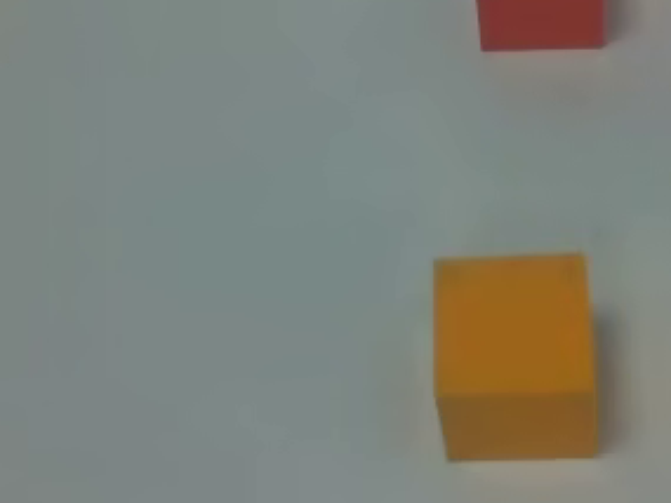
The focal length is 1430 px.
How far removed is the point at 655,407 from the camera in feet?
1.282

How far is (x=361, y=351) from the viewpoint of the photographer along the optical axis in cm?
41.1

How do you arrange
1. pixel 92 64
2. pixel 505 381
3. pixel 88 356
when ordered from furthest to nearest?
pixel 92 64 > pixel 88 356 > pixel 505 381

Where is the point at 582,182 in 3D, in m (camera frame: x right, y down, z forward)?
(0.075, -0.021, 0.437)

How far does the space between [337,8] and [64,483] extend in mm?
191

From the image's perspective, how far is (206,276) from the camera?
1.417ft

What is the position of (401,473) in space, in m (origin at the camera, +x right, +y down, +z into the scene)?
(0.018, 0.060, 0.387)

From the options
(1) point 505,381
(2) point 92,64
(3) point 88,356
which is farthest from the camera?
(2) point 92,64

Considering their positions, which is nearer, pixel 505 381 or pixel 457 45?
pixel 505 381

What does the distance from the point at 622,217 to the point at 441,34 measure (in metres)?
0.095

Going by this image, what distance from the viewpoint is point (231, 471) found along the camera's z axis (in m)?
0.393

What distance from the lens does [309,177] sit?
0.450m

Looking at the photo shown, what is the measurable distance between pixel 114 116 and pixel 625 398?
0.192 metres

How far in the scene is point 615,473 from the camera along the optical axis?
38.1cm

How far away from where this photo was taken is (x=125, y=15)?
0.500m

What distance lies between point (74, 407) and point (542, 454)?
132 millimetres

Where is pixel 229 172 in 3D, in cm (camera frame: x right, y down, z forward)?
(-3.4, -2.5, 45.4)

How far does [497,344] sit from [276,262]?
9.1 centimetres

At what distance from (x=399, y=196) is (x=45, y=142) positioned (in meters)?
0.120

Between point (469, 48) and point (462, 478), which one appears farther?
point (469, 48)

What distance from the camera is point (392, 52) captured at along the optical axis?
0.477 meters

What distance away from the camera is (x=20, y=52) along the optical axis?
49.5 centimetres

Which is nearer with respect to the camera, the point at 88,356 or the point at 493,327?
the point at 493,327
